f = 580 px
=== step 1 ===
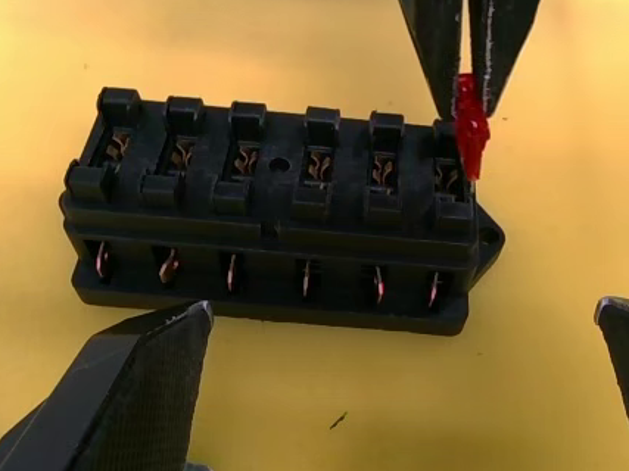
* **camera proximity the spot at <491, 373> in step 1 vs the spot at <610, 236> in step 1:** The spot at <491, 373> in step 1.
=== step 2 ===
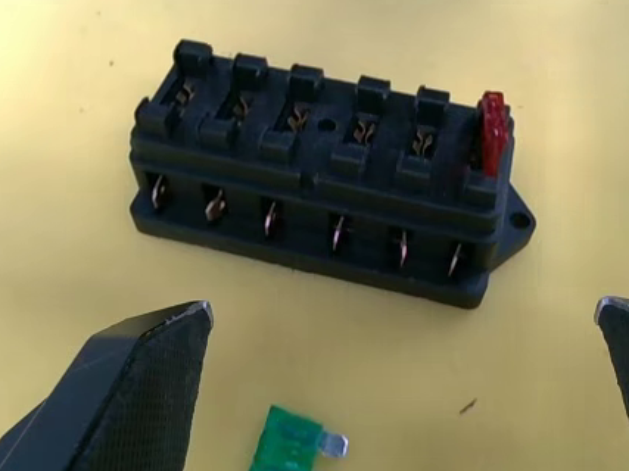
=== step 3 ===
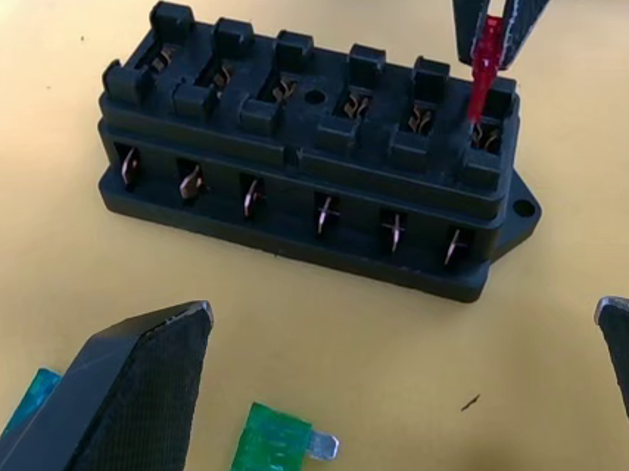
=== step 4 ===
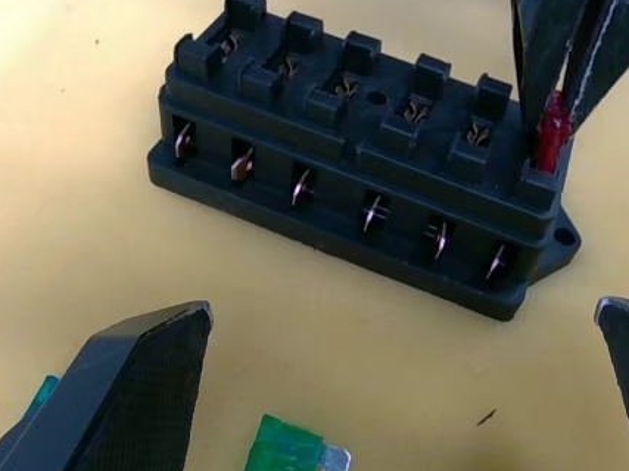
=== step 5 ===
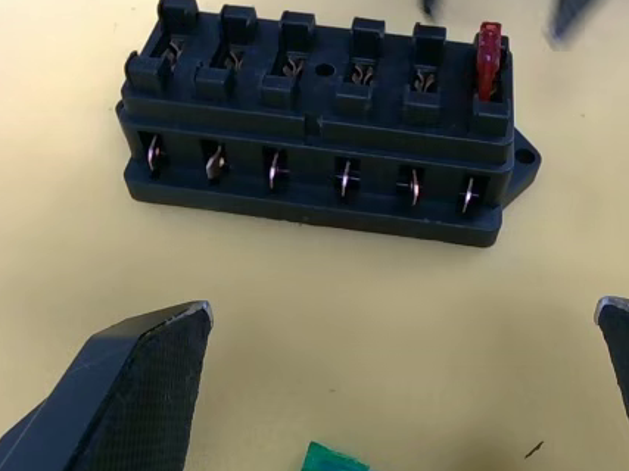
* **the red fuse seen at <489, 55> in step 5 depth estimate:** 13 cm.
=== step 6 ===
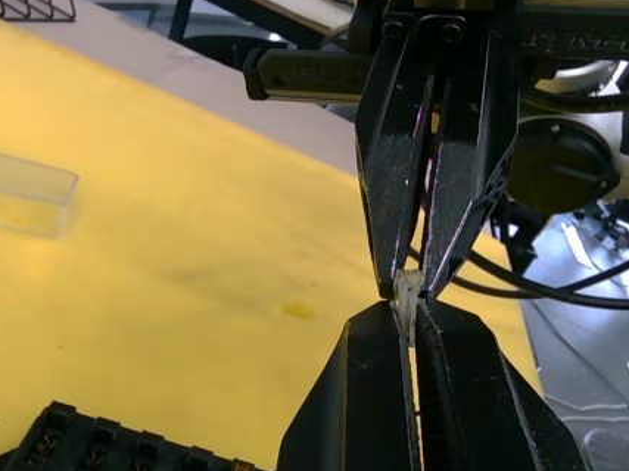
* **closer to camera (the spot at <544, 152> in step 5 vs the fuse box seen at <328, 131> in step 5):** The fuse box seen at <328, 131> in step 5.
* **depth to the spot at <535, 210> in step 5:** 15 cm.
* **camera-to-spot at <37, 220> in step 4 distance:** 14 cm.
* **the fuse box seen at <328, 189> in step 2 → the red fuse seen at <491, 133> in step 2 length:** 4 cm.
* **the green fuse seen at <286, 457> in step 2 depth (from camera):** 12 cm.
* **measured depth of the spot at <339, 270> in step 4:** 14 cm.
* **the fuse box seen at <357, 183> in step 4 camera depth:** 13 cm.
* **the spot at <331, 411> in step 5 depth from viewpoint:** 12 cm.
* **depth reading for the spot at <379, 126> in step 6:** 13 cm.
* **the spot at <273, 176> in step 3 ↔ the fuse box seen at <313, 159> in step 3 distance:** 1 cm.
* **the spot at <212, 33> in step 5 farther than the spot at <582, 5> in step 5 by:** 3 cm.
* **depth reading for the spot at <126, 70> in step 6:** 60 cm.
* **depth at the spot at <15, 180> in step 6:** 30 cm.
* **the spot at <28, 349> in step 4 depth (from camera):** 12 cm.
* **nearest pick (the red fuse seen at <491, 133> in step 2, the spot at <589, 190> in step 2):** The red fuse seen at <491, 133> in step 2.
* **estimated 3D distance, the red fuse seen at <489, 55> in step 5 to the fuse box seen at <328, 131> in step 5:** 4 cm.
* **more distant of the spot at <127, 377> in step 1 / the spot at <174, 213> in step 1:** The spot at <174, 213> in step 1.
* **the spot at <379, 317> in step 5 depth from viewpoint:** 13 cm.
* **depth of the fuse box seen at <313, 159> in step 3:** 13 cm.
